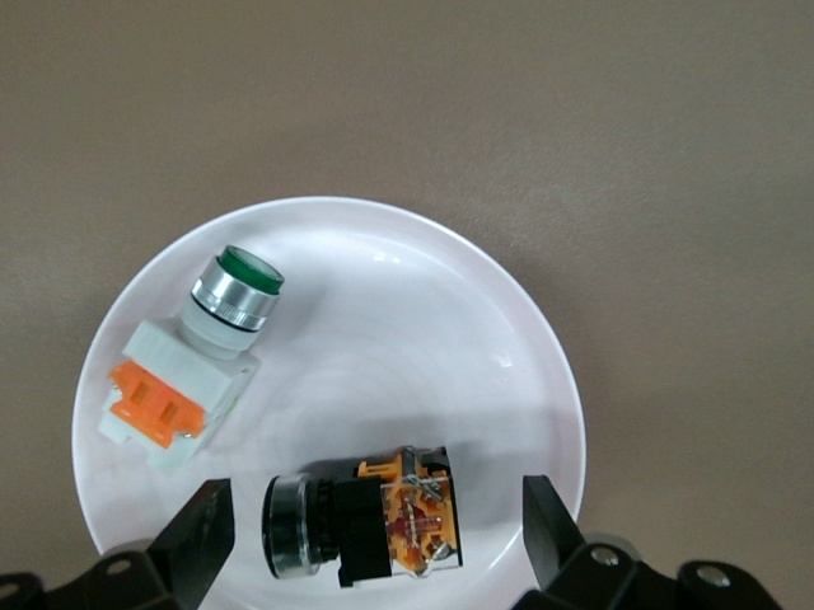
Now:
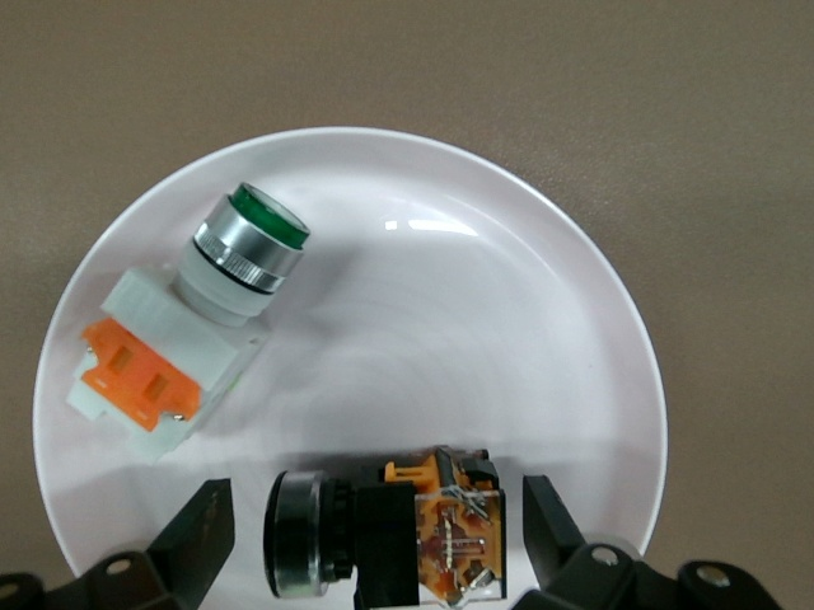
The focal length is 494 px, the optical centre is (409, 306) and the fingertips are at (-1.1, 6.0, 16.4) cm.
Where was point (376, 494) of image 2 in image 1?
[350, 487]
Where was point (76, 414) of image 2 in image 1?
[107, 440]
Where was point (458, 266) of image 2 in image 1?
[408, 298]
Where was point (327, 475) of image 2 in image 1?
[312, 476]
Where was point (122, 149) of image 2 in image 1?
[132, 223]
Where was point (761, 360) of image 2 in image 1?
[665, 353]
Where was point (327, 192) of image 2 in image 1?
[298, 245]
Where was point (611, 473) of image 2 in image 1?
[544, 455]
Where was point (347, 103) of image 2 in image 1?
[308, 173]
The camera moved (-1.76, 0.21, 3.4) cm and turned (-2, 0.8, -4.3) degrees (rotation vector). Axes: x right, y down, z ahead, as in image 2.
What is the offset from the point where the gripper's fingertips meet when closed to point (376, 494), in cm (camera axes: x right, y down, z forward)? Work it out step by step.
In image 1: (350, 487)
Lens distortion: small
With the camera's turn undone = (350, 487) rotated by (2, -0.8, 4.3) degrees = (331, 463)
Shift in x = 331 - 376 = -45 px
Pixels from centre = 331 - 409 = -78 px
Depth = (focal length * move right - pixels from centre * move ahead) / shift = (494 * (-1.76) - (-78) * 3.4) / (-45) = (-869.44 - (-265.2)) / (-45) = -604.24 / (-45) = 13.4 cm
Right of the camera = (x - centre x) * depth / focal length = (376 - 409) * 13.4 / 494 = -0.9 cm
Down from the camera = (y - centre y) * depth / focal length = (494 - 306) * 13.4 / 494 = 5.1 cm
From the fingertips = (right, down, depth) - fingertips = (-0.9, 5.1, 13.4) - (-1.1, 6.0, 16.4) = (0.2, -0.9, -3.0) cm
If I closed now, would that point be between the fingertips? maybe
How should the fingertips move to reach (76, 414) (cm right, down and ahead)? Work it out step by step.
In image 1: (107, 440)
Lens distortion: small
With the camera's turn undone = (107, 440) rotated by (2, -0.8, 4.3) degrees = (91, 400)
Shift in x = 91 - 76 = 15 px
Pixels from centre = 91 - 409 = -318 px
Depth = (focal length * move right - pixels from centre * move ahead) / shift = (494 * (-1.76) - (-318) * 3.4) / 15 = (-869.44 - (-1081.2)) / 15 = 211.76 / 15 = 14.1 cm
Right of the camera = (x - centre x) * depth / focal length = (76 - 409) * 14.1 / 494 = -9.5 cm
Down from the camera = (y - centre y) * depth / focal length = (414 - 306) * 14.1 / 494 = 3.1 cm
From the fingertips = (right, down, depth) - fingertips = (-9.5, 3.1, 14.1) - (-1.1, 6.0, 16.4) = (-8.4, -2.9, -2.3) cm
If I closed now, would that point be between the fingertips? no
